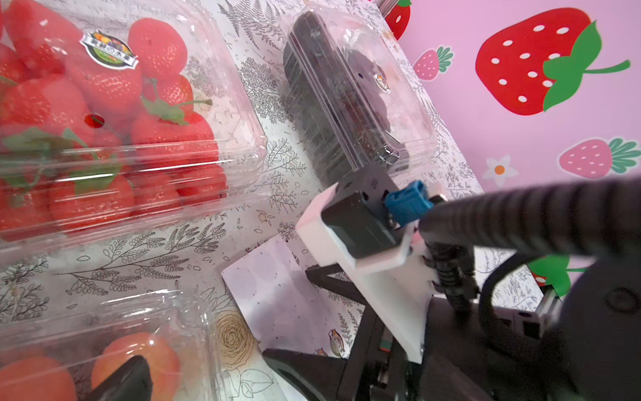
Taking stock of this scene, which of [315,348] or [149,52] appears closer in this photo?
[149,52]

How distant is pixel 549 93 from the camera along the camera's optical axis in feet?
1.883

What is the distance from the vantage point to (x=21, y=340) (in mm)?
129

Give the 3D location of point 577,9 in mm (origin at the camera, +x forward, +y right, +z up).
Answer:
(540, 433, 304)

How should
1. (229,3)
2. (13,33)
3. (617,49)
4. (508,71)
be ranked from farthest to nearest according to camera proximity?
(508,71) → (617,49) → (229,3) → (13,33)

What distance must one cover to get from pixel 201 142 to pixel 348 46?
0.687 ft

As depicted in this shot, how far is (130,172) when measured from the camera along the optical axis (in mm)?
152

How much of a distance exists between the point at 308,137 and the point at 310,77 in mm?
63

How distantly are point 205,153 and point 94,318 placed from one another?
117mm

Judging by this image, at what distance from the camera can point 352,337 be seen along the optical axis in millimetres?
258

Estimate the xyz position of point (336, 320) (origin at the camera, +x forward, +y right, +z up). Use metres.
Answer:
(0.256, 0.013, -0.101)

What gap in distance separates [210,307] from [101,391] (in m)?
0.129

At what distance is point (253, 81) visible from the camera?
0.322 meters

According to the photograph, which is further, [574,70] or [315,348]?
[574,70]

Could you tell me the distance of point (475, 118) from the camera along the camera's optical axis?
2.164 ft

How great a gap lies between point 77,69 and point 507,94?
704mm

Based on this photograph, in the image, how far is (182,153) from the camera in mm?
182

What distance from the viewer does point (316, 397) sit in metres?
0.169

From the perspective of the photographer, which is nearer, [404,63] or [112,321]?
[112,321]

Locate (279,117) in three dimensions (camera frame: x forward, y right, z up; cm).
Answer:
(32.3, -4.9, 8.9)

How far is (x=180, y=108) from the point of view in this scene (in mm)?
194

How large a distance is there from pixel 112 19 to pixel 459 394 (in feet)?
1.128

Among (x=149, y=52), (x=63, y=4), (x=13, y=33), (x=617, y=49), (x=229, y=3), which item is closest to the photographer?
(x=13, y=33)
